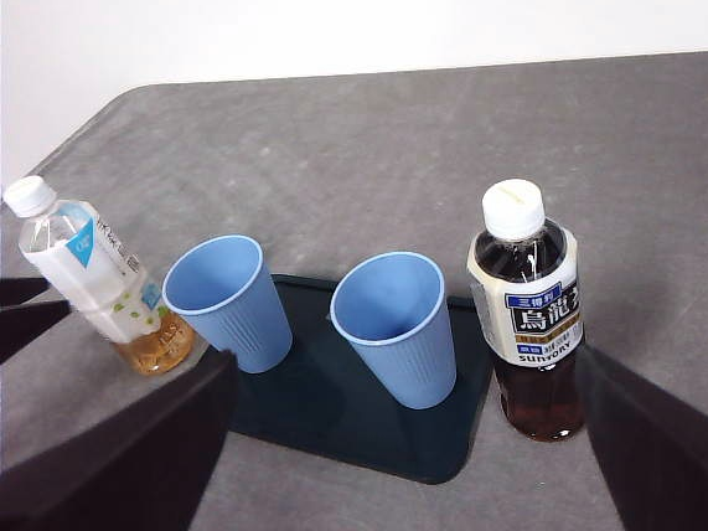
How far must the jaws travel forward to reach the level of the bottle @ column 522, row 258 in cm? Around 16.5 centimetres forward.
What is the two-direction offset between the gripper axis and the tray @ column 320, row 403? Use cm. The sideways and vertical offset from the gripper's axis to the tray @ column 320, row 403 is 7.1 centimetres left and 22.7 centimetres down.
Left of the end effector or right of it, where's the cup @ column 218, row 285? For the cup @ column 218, row 285, it's left.
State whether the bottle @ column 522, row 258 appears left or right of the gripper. Right, judging by the image.
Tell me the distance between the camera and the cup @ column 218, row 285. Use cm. About 48.7 centimetres.
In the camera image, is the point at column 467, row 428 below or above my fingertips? The point at column 467, row 428 appears below the fingertips in the camera image.
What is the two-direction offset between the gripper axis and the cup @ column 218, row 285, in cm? To center the cup @ column 218, row 285 on the tool axis, the gripper moves 16.3 centimetres left and 14.8 centimetres down.
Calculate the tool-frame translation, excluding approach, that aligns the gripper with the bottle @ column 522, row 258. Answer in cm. The gripper should go 6.1 centimetres right and 4.8 centimetres down.
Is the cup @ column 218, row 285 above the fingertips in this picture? Yes.
